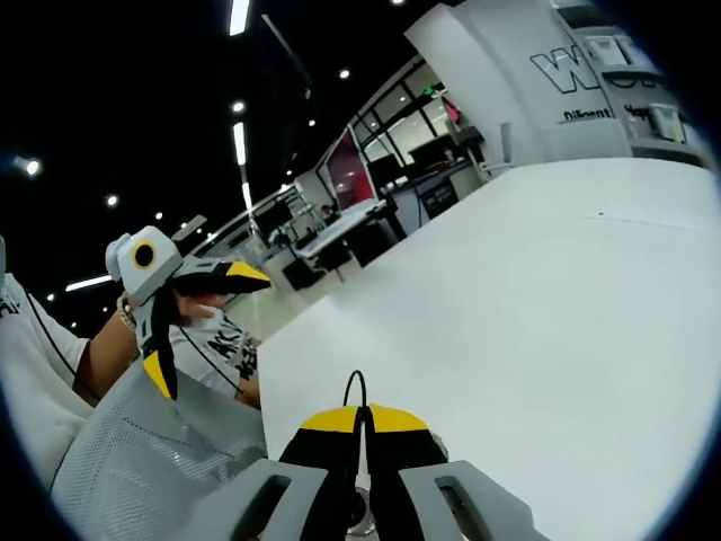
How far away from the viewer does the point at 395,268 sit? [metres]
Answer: 0.480 m.
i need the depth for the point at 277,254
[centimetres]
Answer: 336.2 cm.
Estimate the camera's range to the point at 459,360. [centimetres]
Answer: 20.7 cm.
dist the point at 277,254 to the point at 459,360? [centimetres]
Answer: 347.8 cm.
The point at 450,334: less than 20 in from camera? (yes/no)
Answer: Yes.
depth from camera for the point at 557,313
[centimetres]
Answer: 17.4 cm.
